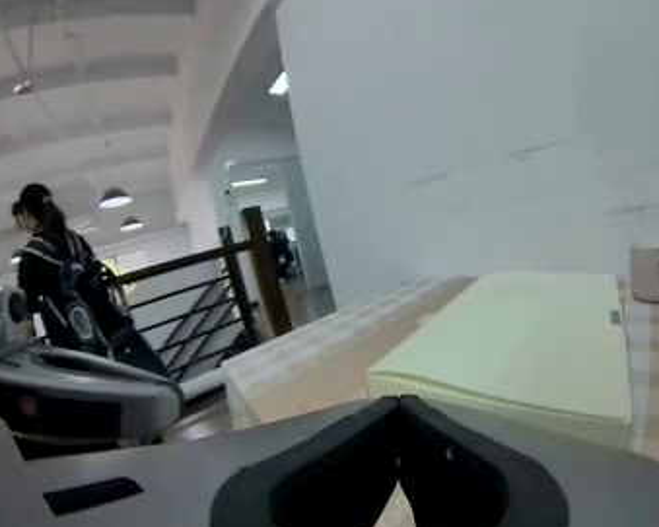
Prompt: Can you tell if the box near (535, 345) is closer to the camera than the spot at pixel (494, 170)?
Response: yes

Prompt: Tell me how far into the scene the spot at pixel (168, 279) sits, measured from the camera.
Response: Somewhere near 2971 mm.

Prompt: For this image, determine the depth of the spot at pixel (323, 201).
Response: The camera is 1262 mm from the spot at pixel (323, 201).

